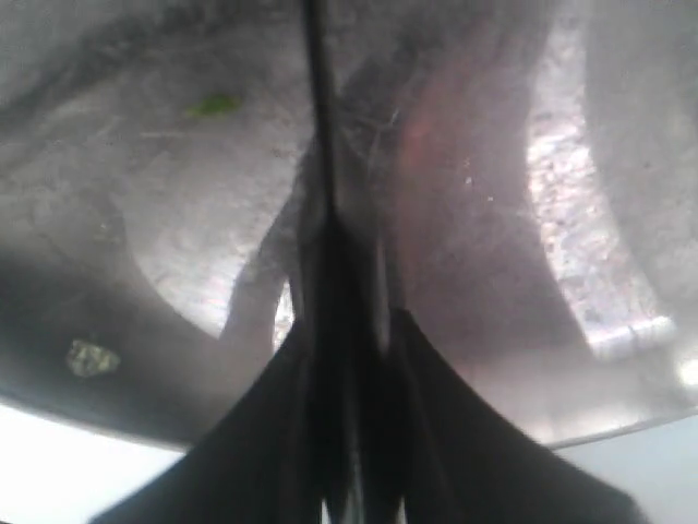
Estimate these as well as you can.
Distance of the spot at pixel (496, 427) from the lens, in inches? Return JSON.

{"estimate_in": 2.9}

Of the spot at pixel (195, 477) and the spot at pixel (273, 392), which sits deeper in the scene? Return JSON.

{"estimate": "spot at pixel (273, 392)"}

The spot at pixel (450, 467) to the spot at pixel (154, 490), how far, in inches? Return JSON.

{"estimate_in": 1.4}

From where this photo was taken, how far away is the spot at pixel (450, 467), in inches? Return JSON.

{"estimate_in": 2.6}

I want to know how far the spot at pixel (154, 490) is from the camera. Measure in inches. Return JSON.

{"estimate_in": 2.5}

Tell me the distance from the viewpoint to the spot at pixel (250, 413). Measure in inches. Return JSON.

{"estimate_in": 3.2}

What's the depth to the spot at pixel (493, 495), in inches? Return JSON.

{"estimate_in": 2.4}

